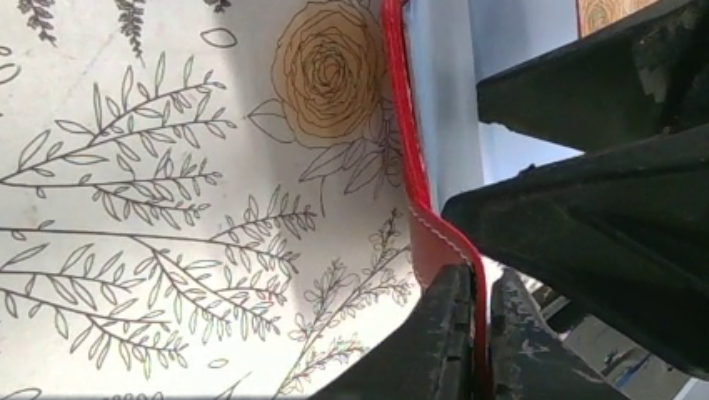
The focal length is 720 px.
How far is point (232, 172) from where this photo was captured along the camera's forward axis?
0.617 feet

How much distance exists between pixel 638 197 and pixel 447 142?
7.8 cm

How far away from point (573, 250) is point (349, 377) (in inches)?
3.95

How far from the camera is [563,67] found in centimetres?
21.4

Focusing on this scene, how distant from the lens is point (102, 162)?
0.166 meters

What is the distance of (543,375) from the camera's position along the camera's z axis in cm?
8.5

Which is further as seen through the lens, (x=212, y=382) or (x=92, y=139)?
(x=212, y=382)

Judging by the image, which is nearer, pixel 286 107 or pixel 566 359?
pixel 566 359

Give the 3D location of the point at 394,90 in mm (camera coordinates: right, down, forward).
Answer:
(12, -31, 205)

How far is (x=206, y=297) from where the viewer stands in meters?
0.191

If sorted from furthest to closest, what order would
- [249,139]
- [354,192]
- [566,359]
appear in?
[354,192], [249,139], [566,359]

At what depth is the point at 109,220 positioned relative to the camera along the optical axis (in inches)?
6.69

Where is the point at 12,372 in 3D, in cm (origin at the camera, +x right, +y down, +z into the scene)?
(-6.9, 3.6, 16.4)

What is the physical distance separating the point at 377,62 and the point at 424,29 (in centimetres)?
1.7

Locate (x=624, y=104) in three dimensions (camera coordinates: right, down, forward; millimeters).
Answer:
(85, -30, 216)

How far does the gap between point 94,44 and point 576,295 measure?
0.406 feet

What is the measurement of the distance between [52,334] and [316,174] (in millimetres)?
75

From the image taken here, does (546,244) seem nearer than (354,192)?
Yes

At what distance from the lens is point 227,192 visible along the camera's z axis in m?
0.188

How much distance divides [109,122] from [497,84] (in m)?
0.116

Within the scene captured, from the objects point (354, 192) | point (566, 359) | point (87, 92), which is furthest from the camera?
point (354, 192)

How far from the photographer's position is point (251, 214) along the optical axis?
0.640 ft

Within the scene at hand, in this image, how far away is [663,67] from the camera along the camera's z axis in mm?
206
